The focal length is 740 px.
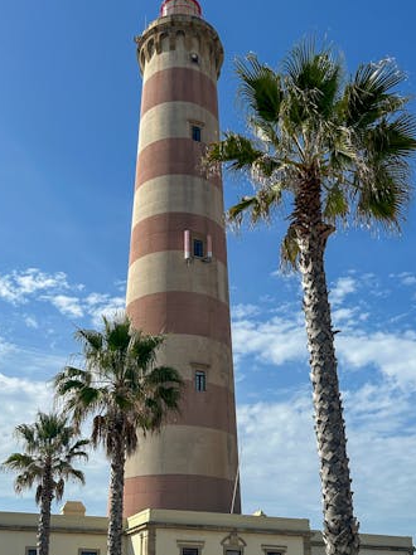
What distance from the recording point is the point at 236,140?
1437cm

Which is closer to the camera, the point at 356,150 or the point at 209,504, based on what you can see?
the point at 356,150

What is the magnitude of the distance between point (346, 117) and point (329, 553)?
24.7ft

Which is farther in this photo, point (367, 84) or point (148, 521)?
point (148, 521)

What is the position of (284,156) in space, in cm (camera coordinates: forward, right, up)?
(1372, 142, 224)

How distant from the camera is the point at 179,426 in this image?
3522 cm

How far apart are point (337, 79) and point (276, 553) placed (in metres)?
27.0

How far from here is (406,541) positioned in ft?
134

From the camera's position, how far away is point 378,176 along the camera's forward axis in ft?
44.3

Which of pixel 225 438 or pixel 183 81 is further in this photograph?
pixel 183 81

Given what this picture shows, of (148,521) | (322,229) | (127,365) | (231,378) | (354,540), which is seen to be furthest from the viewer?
(231,378)

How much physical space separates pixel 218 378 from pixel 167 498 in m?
6.64

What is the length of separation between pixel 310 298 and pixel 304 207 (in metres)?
1.82

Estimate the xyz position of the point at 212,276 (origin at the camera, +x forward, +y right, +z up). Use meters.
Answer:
(39.47, 0.25, 0.07)

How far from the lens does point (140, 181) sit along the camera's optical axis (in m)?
42.3

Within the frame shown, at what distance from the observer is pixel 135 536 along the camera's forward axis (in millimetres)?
34064

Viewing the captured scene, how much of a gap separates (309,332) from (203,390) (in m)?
25.3

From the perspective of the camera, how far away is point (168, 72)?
44454 millimetres

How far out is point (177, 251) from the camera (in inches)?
1540

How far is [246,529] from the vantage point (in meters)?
34.2

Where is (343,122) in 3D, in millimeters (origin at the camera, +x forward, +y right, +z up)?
(13312, 2447, 2795)

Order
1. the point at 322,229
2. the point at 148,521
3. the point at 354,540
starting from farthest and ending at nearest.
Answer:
the point at 148,521, the point at 322,229, the point at 354,540

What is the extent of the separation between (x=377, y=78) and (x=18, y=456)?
20.4 metres
